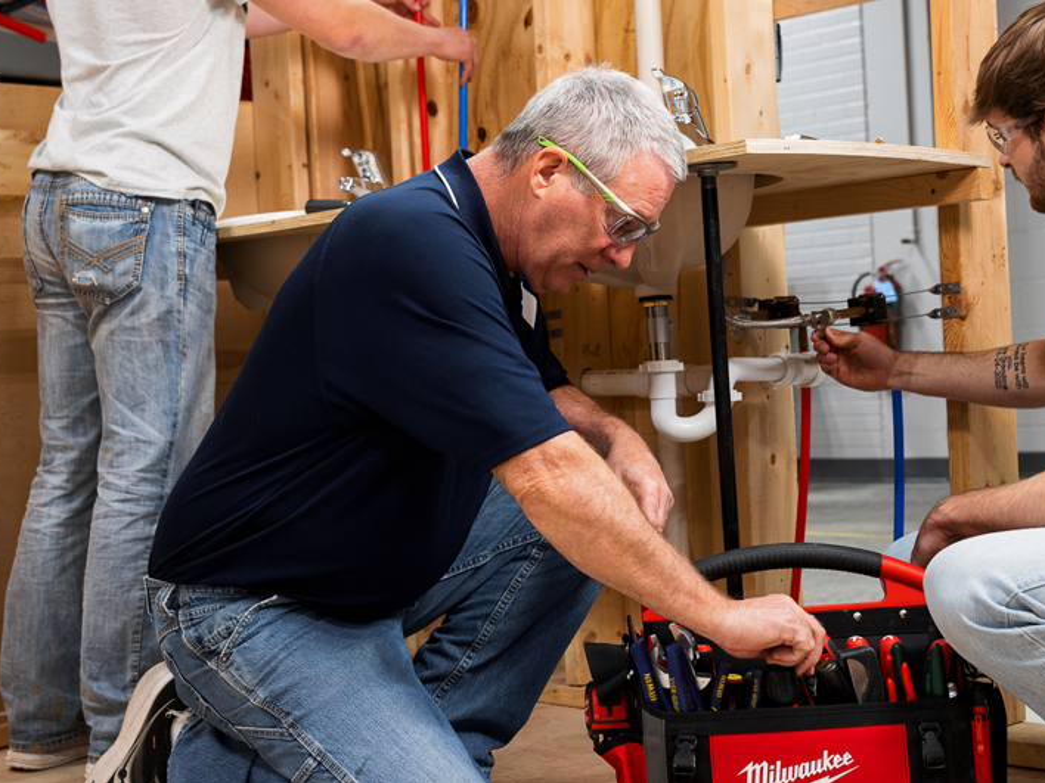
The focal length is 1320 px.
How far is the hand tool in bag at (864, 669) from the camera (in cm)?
148.7
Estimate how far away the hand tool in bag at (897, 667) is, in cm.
149.7
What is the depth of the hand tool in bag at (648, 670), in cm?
153.3
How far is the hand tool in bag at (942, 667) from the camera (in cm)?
149.7
